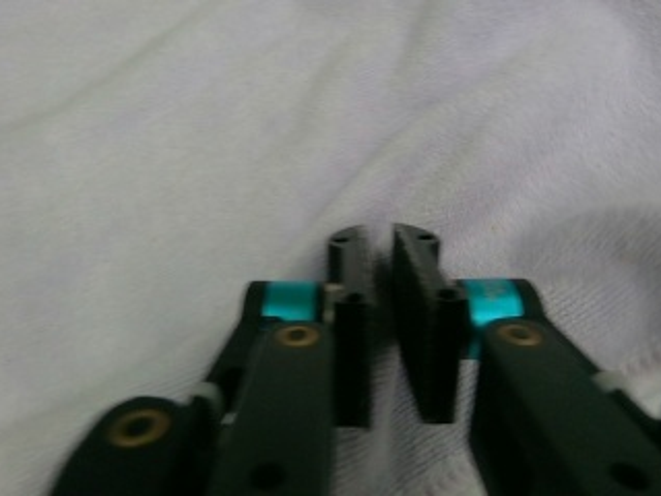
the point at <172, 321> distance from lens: 6 inches.
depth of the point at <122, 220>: 6 inches.
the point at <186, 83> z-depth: 7 inches.
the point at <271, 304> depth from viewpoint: 3 inches.
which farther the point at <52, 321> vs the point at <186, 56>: The point at <186, 56>.
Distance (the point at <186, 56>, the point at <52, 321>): 4 inches.
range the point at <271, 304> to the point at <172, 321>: 3 inches.
